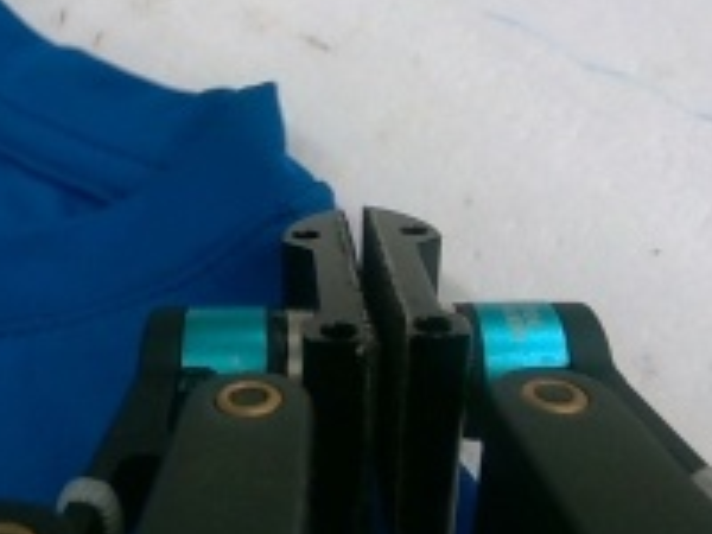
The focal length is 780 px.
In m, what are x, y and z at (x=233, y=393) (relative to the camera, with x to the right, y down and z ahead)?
(-0.012, 0.012, 0.072)

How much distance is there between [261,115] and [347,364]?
0.126 feet

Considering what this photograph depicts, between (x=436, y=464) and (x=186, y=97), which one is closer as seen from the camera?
(x=436, y=464)

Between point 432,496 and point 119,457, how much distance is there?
0.03 m

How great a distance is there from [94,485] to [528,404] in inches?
1.57

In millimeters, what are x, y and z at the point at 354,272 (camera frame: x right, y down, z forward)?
(0, 1, 91)

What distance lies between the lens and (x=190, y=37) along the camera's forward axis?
0.455ft

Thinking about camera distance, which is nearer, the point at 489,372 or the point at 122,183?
the point at 489,372

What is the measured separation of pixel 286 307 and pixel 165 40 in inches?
2.59

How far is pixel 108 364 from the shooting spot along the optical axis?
4.12 inches

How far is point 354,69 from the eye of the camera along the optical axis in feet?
0.45

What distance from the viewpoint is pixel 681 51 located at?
5.64 inches

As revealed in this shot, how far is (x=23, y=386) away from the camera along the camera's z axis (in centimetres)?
10.3

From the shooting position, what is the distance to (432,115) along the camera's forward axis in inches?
5.27

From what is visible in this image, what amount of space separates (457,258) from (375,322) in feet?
0.10

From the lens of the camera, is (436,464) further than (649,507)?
Yes

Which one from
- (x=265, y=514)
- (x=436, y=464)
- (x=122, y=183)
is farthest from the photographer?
(x=122, y=183)

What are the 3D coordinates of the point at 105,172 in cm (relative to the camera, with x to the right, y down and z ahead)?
(-4.0, -1.5, 11.8)

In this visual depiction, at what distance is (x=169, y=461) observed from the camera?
0.06 metres

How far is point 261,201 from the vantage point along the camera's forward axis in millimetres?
98

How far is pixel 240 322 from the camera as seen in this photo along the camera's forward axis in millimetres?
85

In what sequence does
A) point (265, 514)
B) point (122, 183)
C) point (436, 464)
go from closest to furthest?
1. point (265, 514)
2. point (436, 464)
3. point (122, 183)
